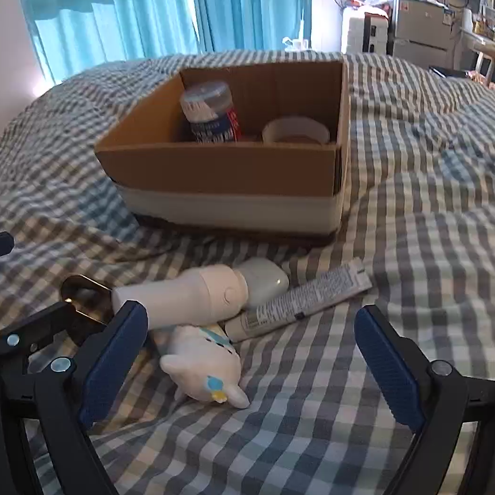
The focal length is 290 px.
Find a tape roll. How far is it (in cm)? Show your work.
Position in the image: (294, 130)
Edge pixels: (263, 129), (329, 131)
Apparent size = √((329 − 263)² + (131 − 129)²) = 66 px
Actual size ≈ 7.9 cm
Depth = focal length × actual size / apparent size = 290 × 7.9 / 66 = 34.7 cm
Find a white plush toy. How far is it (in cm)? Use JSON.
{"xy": [204, 362], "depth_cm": 14.9}
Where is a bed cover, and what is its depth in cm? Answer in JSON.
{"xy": [465, 263], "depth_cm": 16.1}
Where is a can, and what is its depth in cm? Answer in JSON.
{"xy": [210, 111], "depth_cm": 32.2}
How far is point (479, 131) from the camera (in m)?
0.325
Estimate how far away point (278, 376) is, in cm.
15.5
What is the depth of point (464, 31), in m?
1.296
